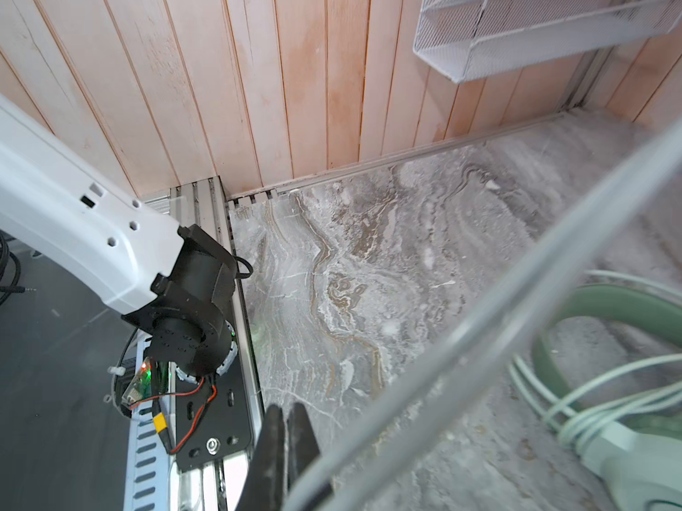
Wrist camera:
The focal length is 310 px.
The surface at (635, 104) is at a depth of 25.7 inches.
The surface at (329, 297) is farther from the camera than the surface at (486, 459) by 3.6 inches.
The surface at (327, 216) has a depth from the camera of 18.5 inches.
